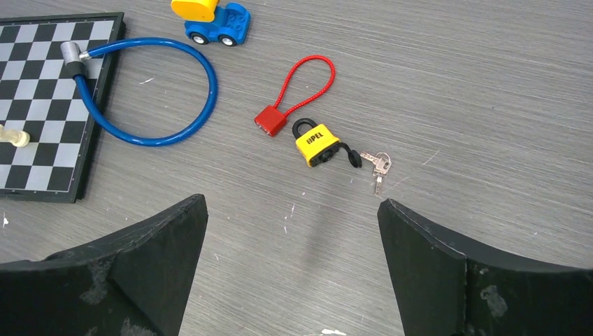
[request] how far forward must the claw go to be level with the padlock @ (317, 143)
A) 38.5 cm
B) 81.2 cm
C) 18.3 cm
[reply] C
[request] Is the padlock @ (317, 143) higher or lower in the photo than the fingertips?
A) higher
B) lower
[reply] A
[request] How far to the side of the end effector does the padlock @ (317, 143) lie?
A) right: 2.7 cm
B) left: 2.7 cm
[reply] A
